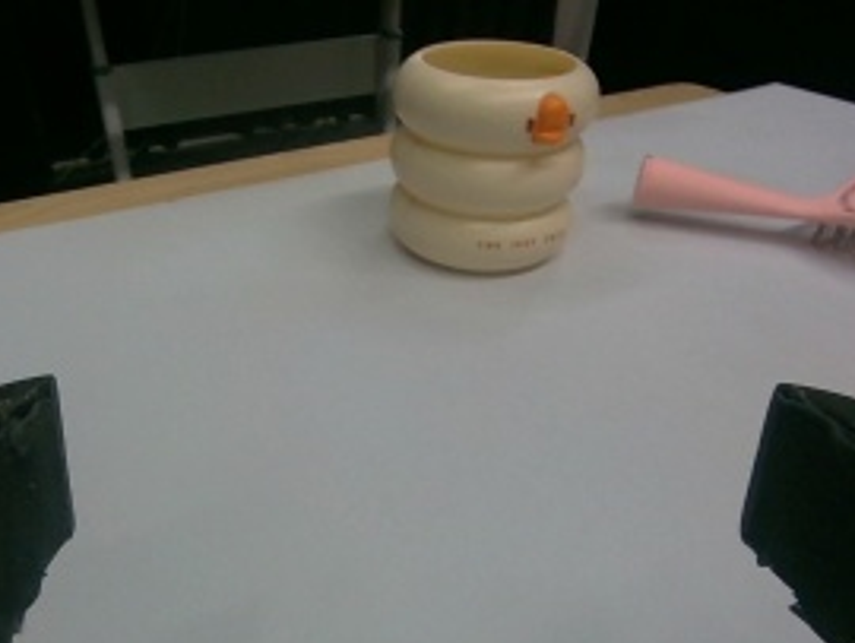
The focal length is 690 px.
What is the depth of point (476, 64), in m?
0.379
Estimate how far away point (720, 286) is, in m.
0.364
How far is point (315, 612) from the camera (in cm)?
21.0
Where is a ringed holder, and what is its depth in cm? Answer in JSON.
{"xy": [495, 153], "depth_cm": 32.8}
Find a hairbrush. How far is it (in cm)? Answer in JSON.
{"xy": [853, 207], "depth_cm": 38.0}
